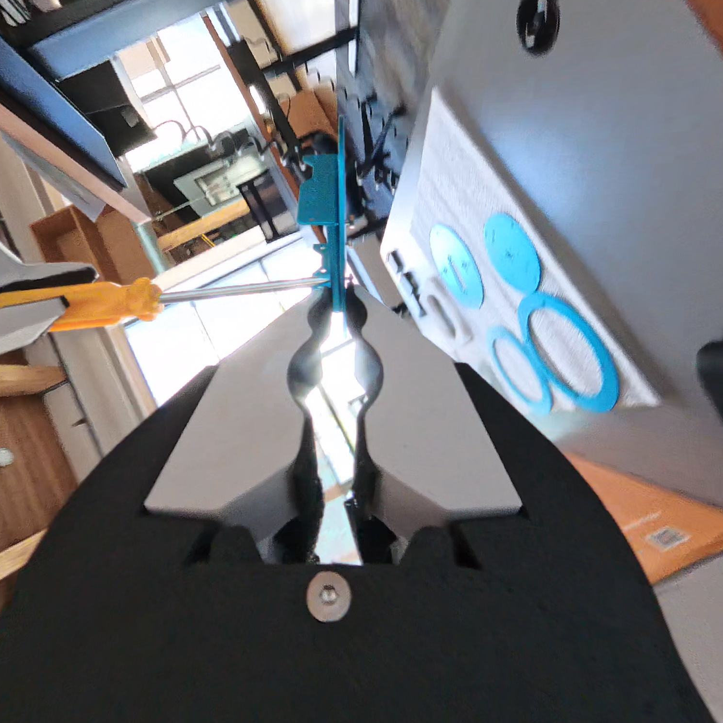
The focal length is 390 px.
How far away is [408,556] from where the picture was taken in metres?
0.06

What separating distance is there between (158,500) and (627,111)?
26.2 cm

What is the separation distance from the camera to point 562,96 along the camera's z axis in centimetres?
22.4

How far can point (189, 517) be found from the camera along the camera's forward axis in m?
0.07

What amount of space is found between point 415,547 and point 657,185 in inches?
9.28

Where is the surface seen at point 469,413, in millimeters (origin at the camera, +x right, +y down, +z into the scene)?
(22, 10, 84)

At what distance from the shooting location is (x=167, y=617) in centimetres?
5.0

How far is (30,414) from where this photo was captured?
3.21 metres

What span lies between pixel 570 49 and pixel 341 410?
3.75 m

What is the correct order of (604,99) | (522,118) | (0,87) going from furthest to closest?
(0,87) → (522,118) → (604,99)

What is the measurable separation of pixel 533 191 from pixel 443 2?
1.52 meters

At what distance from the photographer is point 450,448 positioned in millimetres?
77

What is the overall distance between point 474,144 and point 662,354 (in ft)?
0.71

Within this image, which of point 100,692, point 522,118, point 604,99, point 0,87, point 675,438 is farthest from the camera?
point 0,87

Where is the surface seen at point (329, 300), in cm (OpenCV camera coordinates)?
(-1.1, -2.1, 12.7)

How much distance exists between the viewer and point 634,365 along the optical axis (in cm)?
29.5

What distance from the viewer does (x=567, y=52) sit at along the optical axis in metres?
0.21

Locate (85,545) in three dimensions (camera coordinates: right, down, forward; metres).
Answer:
(-0.042, 0.028, 0.060)

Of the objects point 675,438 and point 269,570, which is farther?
point 675,438

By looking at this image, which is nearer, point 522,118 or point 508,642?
point 508,642

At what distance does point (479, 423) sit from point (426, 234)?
19.77 inches

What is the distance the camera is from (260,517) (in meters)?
0.07
